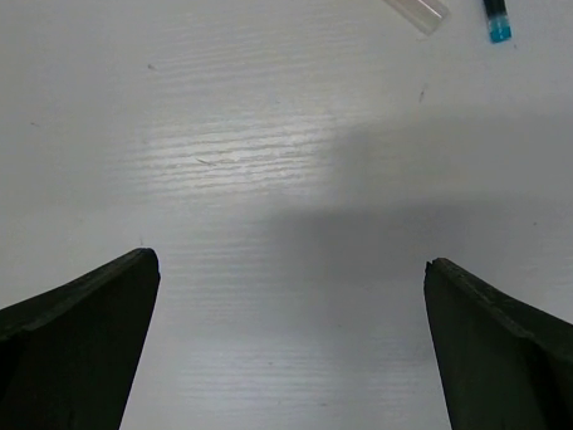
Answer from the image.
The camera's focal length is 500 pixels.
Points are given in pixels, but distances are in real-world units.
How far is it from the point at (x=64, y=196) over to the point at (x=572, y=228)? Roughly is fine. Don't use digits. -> twenty-seven centimetres
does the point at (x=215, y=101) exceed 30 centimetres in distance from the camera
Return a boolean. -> false
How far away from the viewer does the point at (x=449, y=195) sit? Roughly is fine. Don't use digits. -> twenty-five centimetres
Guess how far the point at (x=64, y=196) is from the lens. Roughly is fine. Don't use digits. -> twenty-seven centimetres
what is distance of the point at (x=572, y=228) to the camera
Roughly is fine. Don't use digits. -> twenty-four centimetres
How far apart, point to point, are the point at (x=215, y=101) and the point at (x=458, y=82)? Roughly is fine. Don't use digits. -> twelve centimetres
